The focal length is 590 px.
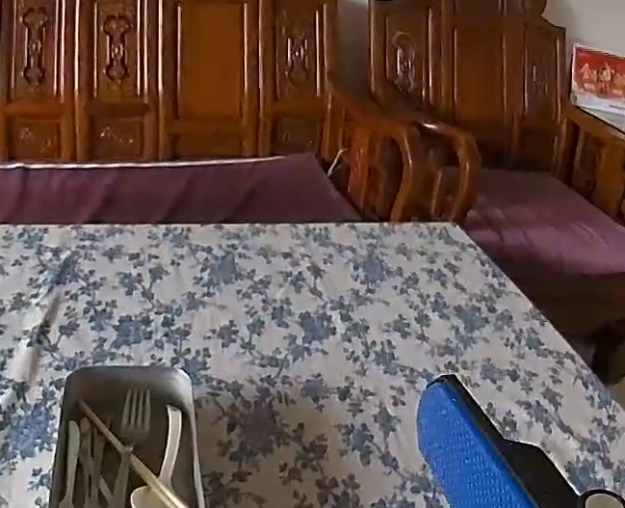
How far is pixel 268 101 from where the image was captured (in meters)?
1.547

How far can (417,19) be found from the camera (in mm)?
1600

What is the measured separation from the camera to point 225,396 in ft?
2.013

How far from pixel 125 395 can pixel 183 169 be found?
0.953 meters

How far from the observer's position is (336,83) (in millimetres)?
1562

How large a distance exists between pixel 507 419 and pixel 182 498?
1.210ft

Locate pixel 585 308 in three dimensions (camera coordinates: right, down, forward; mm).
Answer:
(664, 136, 1321)

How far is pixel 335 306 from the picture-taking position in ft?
2.618

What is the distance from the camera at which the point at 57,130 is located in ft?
4.645

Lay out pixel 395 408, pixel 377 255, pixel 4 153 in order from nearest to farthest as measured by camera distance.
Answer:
pixel 395 408 → pixel 377 255 → pixel 4 153

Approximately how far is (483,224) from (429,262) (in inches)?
16.19

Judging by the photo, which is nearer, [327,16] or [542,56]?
[327,16]

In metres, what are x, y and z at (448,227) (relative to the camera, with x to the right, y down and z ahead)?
(0.251, -0.045, 1.071)

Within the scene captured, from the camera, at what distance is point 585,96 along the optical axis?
70.86 inches

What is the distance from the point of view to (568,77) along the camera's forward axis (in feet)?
5.806

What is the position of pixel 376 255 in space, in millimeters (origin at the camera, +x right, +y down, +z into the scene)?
(102, 4, 943)

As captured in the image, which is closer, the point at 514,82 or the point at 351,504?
the point at 351,504

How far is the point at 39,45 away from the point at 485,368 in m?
1.302

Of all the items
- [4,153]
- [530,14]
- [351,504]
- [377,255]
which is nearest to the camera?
[351,504]

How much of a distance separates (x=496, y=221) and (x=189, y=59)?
2.854ft

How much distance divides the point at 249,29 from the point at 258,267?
87.3cm

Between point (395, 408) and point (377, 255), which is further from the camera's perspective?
point (377, 255)

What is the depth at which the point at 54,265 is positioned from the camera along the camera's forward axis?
2.566 feet
